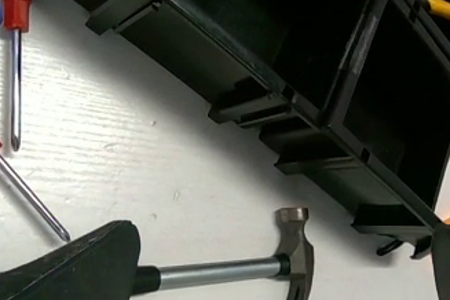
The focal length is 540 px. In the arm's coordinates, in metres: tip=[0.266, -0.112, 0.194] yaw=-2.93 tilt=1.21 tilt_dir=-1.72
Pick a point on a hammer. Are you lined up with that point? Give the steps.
Hammer: at (292, 259)
Going straight down, the gripper lands at: (53, 250)
Error right in the image ~ 0.150 m
Error up in the image ~ -0.002 m
Image right, in the arm's axes = (cos(yaw), sin(yaw)) = (cos(-2.93), sin(-2.93)) = (-0.978, -0.210)
Image up, in the arm's axes = (-sin(yaw), cos(yaw)) = (0.210, -0.978)
Move = error right * image right + error up * image up = 0.150 * (-0.978, -0.210) + (-0.002) * (0.210, -0.978) = (-0.147, -0.030) m
New position = tip + move = (0.266, -0.112) + (-0.147, -0.030) = (0.119, -0.142) m
Length of the move = sqrt((-0.147)**2 + (-0.030)**2) = 0.150 m
Lined up (within 0.02 m)? 0.150 >= 0.02, so no
